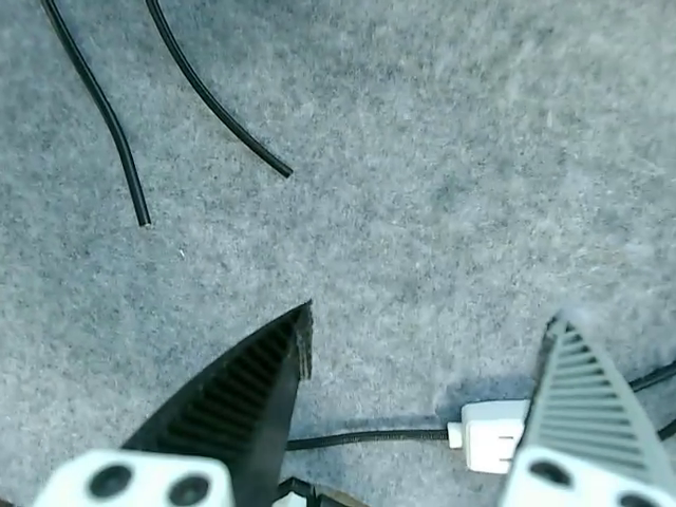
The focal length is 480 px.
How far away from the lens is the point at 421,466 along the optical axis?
0.850 feet

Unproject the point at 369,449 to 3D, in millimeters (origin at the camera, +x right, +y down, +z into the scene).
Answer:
(17, 106, 264)

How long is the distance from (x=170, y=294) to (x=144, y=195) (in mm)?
60

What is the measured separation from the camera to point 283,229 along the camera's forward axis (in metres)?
0.263

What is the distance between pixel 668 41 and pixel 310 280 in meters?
0.201

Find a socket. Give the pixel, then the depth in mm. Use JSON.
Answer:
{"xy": [490, 444], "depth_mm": 233}

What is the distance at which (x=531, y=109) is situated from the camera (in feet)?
0.740

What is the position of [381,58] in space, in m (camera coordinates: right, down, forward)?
(0.022, -0.099, 0.240)

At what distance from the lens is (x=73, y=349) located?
306 mm

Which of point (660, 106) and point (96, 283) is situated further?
point (96, 283)

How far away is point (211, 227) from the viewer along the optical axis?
0.273 metres

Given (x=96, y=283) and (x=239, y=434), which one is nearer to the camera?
(x=239, y=434)

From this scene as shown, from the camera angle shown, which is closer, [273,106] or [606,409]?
[606,409]

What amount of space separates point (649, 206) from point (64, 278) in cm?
32.6

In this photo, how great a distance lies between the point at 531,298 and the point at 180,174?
7.96 inches

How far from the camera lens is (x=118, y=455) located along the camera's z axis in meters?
0.076

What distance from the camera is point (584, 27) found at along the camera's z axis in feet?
0.716

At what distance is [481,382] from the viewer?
24.5 centimetres
